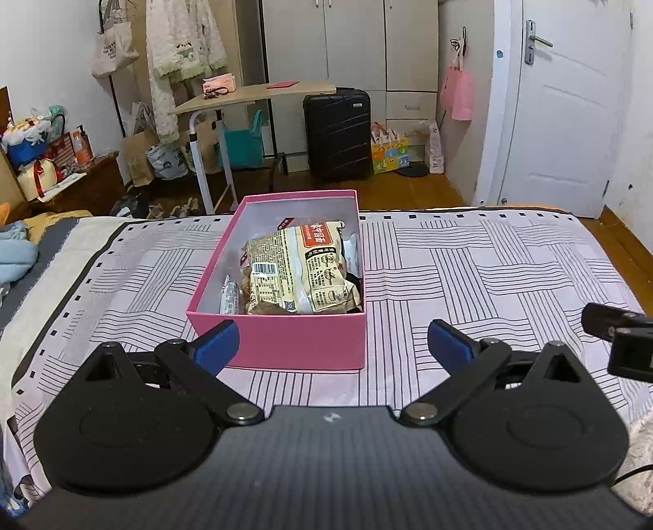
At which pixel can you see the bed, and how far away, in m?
(469, 261), 0.512 m

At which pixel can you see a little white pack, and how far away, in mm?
[231,298], 414 mm

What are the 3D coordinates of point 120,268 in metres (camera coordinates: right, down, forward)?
(-0.461, 0.036, 0.557)

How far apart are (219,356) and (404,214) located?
0.600 meters

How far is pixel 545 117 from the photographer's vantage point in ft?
3.623

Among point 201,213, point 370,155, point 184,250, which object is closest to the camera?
point 184,250

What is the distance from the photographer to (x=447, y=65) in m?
1.440

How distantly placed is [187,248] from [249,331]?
35.7 cm

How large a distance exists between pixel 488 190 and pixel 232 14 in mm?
1745

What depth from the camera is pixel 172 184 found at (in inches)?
67.99

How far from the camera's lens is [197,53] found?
1206mm

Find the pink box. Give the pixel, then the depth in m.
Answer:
[282, 341], 0.331 m

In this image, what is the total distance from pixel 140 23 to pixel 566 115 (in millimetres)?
2313

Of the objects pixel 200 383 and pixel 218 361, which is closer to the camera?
pixel 200 383

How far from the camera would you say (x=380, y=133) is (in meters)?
1.785

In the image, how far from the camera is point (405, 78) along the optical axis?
160.4 centimetres

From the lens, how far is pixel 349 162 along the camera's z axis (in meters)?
1.708

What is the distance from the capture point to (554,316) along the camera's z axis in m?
0.388

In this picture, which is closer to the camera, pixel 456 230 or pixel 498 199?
pixel 456 230

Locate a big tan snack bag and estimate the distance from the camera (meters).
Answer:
[302,269], 0.369 meters

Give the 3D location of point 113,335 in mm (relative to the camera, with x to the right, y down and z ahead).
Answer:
(-369, 142, 409)
